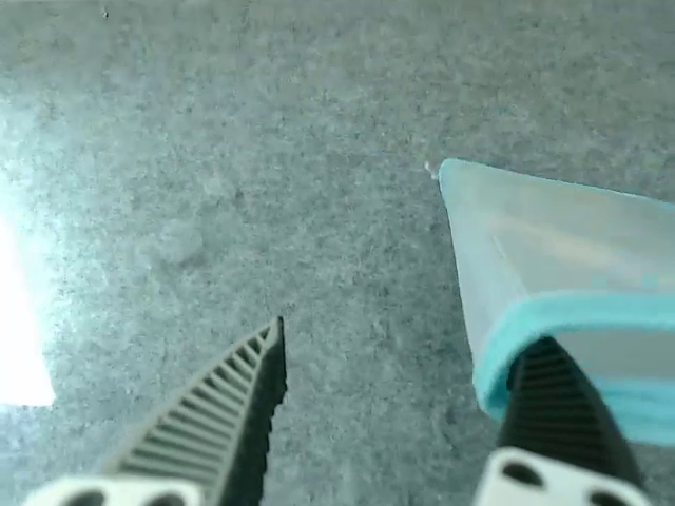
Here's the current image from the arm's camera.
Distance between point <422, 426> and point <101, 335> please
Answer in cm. 18.7 cm
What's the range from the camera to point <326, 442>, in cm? 24.6 cm
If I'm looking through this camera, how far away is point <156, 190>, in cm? 31.5 cm
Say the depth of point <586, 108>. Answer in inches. 12.8 in
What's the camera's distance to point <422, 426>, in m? 0.246 m
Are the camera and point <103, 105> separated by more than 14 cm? yes
